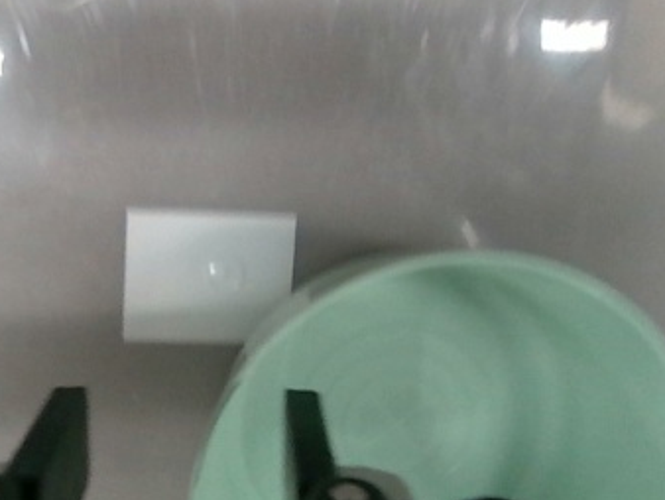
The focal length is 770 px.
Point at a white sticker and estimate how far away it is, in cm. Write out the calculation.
Position in the image: (207, 276)
Edges: (125, 275), (292, 279)
Size in the image = sqrt((292 - 125)**2 + (279 - 275)**2) = 167 px
Real size ~ 4.6 cm
Depth = focal length * real size / size in the image = 770 * 4.6 / 167 = 21.2 cm
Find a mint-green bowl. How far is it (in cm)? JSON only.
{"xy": [479, 422], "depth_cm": 22.4}
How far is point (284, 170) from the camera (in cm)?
20.8
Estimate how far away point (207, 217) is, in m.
0.208
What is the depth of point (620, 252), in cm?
22.1
